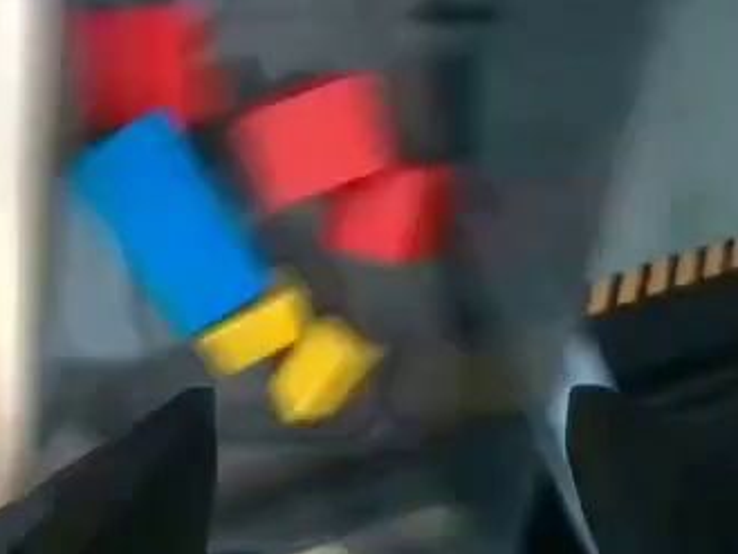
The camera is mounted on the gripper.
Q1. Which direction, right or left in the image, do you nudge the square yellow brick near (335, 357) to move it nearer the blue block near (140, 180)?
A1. Left.

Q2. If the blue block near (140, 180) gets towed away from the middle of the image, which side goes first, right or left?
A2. Left.

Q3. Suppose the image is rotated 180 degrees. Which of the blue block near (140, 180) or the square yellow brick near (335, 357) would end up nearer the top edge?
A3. The square yellow brick.

